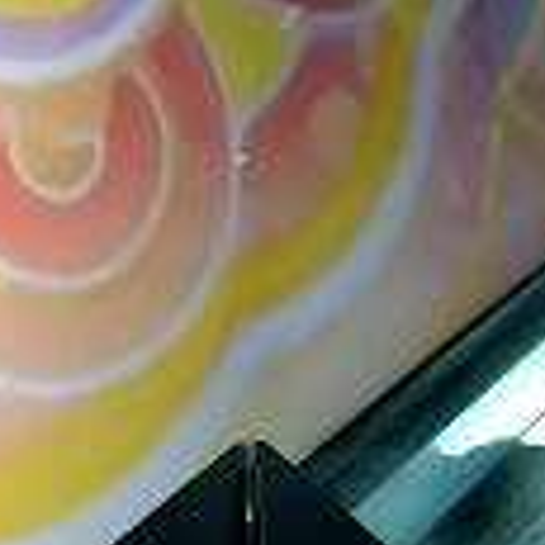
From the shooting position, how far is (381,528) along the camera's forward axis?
577 mm

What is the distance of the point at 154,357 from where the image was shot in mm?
501

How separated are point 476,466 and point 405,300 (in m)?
0.102

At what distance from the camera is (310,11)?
0.567 metres

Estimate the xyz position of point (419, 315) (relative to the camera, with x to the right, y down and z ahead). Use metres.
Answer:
(0.082, 0.024, 0.640)

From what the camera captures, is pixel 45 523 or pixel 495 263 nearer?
pixel 45 523

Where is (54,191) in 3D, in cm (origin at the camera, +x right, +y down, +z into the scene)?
(-8.9, -3.3, 46.2)

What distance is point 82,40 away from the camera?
18.41 inches

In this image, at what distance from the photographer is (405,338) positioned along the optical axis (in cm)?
63.1

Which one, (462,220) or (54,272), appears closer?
(54,272)

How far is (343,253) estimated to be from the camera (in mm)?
593

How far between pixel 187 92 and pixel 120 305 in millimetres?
102

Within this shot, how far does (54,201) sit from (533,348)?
1.112ft

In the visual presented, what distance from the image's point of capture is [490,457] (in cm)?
64.6

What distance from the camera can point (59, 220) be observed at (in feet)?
1.521

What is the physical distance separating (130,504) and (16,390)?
0.079 meters

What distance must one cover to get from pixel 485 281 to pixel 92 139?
29.8 cm

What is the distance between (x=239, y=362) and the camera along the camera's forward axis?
0.540m

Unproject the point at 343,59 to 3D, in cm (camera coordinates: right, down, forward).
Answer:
(3.6, -10.9, 58.8)

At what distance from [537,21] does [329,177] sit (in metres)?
0.214
